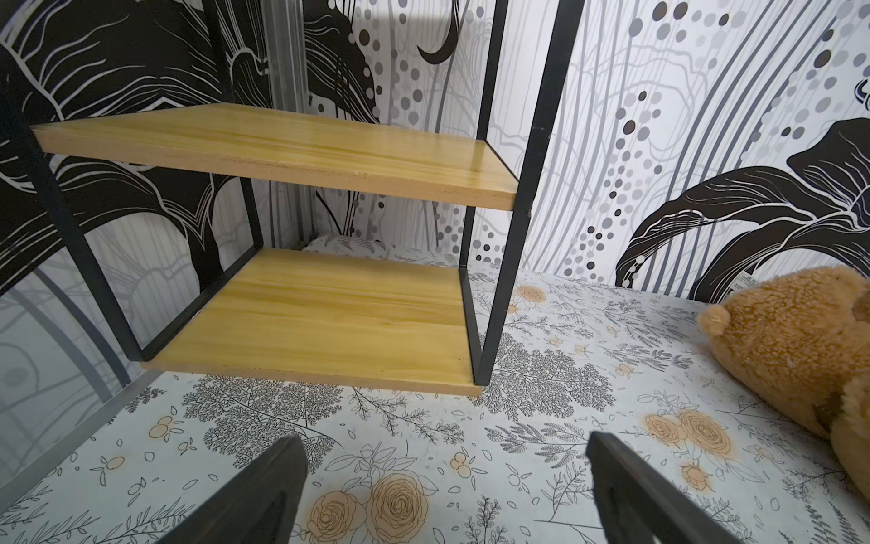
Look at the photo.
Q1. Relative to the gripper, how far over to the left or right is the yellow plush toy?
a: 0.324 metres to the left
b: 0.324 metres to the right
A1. b

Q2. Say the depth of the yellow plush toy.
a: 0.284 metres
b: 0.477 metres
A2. a

